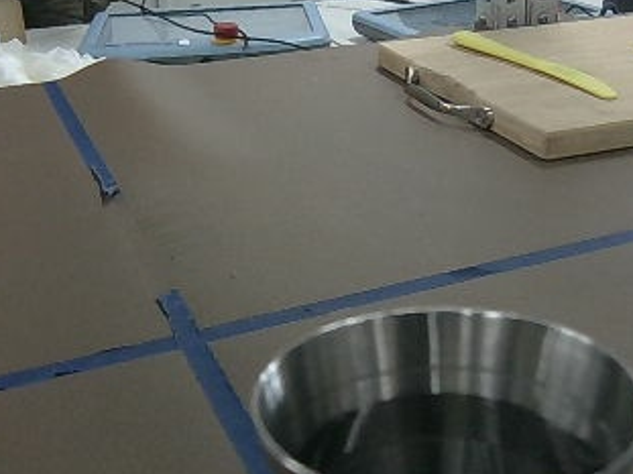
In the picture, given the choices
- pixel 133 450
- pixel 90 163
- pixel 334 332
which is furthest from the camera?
pixel 90 163

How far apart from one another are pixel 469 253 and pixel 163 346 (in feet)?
0.479

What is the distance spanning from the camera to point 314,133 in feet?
1.923

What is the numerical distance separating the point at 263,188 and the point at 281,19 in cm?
76.4

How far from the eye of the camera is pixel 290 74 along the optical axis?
0.716 meters

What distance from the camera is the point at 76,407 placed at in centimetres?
33.2

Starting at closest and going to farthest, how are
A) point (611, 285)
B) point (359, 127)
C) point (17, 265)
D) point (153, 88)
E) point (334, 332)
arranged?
point (334, 332), point (611, 285), point (17, 265), point (359, 127), point (153, 88)

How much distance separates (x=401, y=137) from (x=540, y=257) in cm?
17.7

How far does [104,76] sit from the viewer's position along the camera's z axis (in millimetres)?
714

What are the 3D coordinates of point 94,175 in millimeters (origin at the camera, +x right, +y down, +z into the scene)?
(-122, -34, 530)

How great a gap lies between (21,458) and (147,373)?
0.056 meters

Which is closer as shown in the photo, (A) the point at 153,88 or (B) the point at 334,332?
(B) the point at 334,332

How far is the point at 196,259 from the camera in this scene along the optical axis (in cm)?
43.2

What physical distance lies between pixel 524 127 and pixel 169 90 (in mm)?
269

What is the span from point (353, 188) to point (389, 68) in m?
0.218

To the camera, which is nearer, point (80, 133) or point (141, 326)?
point (141, 326)

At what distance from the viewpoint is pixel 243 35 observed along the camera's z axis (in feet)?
3.642

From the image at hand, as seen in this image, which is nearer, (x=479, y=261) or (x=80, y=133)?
(x=479, y=261)

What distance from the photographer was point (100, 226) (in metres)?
0.469

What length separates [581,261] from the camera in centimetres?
41.6

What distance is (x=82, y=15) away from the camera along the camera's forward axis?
5.364ft

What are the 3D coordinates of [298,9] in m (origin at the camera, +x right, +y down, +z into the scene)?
(-0.025, -0.312, 1.287)

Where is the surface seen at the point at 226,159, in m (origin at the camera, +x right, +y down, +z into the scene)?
(-0.052, -0.045, 0.549)
